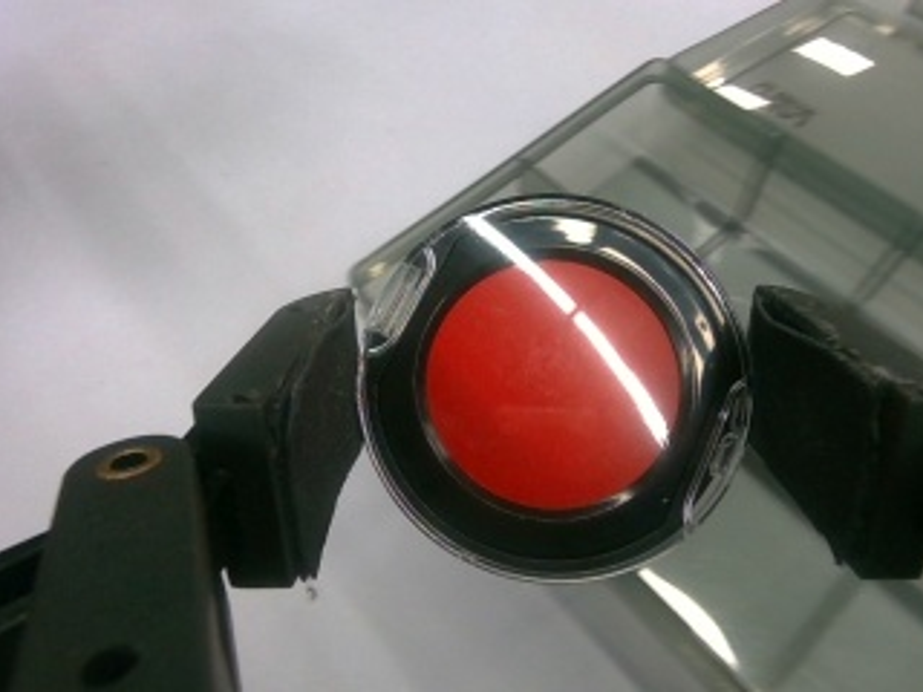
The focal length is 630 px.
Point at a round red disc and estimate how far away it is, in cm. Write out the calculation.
Location: (552, 358)
Edge pixels: (428, 384), (679, 384)
Apparent span = 679 - 428 = 251 px
Actual span ≈ 3.4 cm
Distance from the camera = focal length × actual span / apparent span = 630 × 3.4 / 251 = 8.5 cm
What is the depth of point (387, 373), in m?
0.088
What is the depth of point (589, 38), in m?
0.277
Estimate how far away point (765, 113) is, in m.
0.248
